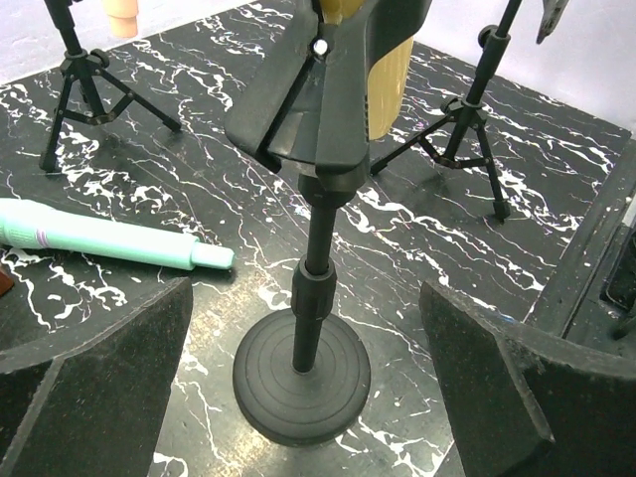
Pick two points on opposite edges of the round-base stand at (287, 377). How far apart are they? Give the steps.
Physical span: about 10.6 cm
Edges: (234, 371), (369, 387)
Span in pixels = sqrt((369 - 234)^2 + (387 - 371)^2) = 136 px
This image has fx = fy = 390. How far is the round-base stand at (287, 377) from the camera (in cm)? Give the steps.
Distance from the camera = focal length * physical span / span in pixels = 390 * 10.6 / 136 = 30.4 cm
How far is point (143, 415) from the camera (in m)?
0.11
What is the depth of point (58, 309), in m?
0.34
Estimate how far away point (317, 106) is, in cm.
9.6
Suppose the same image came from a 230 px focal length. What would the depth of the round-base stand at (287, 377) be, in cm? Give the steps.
Distance from the camera = focal length * physical span / span in pixels = 230 * 10.6 / 136 = 17.9 cm
